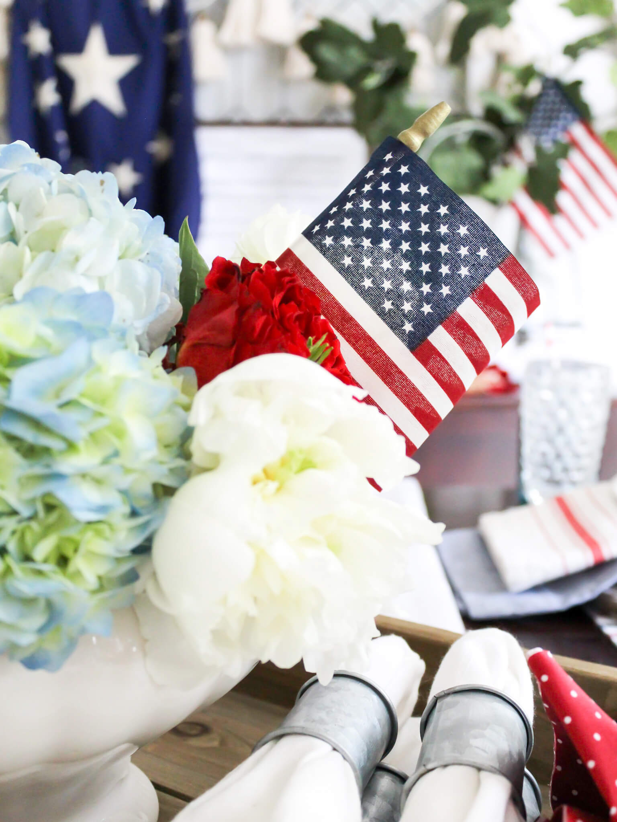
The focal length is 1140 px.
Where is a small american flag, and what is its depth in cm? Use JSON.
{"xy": [410, 287], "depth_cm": 53.8}
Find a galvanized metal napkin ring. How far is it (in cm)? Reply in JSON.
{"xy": [344, 720], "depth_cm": 49.4}
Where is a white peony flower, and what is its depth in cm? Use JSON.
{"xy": [285, 522], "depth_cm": 42.1}
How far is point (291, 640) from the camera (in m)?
0.43
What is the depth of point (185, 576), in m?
0.41
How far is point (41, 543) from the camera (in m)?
0.41
